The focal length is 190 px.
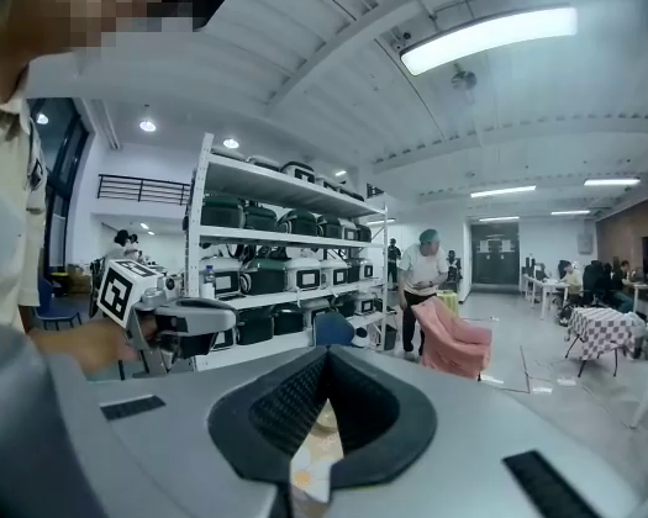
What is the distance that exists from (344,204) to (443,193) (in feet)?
11.331

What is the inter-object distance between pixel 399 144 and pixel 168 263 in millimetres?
8065

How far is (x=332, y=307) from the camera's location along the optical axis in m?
1.904

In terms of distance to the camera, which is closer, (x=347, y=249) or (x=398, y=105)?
(x=398, y=105)

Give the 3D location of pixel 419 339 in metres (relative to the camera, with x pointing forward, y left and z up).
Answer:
(2.627, -1.505, -1.300)

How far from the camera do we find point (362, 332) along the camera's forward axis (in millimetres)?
2191

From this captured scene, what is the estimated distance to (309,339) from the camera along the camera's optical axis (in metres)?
1.473

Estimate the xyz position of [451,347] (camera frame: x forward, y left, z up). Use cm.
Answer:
(120.6, -99.3, -70.3)

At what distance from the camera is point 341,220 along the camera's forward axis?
189.8cm

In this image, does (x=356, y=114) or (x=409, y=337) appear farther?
(x=409, y=337)

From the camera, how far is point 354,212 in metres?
2.211

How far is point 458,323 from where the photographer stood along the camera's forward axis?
160.5cm

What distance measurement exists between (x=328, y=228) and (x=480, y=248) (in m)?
5.904

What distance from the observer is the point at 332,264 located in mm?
1633

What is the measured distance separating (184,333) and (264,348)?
3.987 feet

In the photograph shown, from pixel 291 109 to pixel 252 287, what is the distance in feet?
6.288

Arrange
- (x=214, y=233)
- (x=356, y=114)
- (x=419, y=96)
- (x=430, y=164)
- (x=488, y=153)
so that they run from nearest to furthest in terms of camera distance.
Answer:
(x=214, y=233)
(x=419, y=96)
(x=356, y=114)
(x=488, y=153)
(x=430, y=164)

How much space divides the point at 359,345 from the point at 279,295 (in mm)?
1315

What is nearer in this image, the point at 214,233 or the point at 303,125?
the point at 214,233

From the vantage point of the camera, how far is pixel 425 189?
12.550 ft

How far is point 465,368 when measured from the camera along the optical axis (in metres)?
1.123

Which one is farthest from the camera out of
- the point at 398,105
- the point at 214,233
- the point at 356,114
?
the point at 356,114

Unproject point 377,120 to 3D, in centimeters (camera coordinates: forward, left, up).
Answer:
(185.3, -62.4, 166.4)
